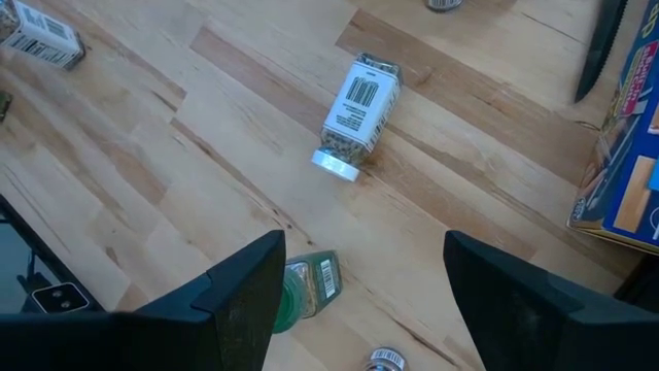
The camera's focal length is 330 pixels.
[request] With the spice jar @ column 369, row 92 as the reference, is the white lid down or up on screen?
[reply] Down
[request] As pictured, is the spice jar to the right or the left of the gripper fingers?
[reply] Right
